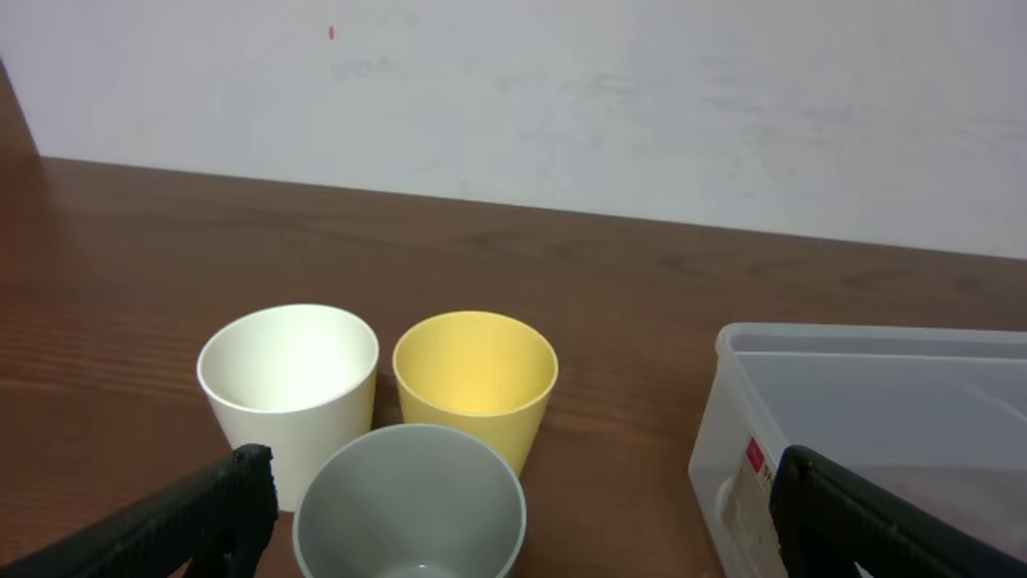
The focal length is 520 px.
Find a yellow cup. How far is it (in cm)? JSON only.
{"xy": [472, 360], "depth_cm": 28.8}
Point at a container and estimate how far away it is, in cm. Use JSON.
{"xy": [901, 398], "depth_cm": 29.3}
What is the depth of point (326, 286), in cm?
43.0
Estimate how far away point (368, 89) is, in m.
0.523
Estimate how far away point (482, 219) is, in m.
0.567
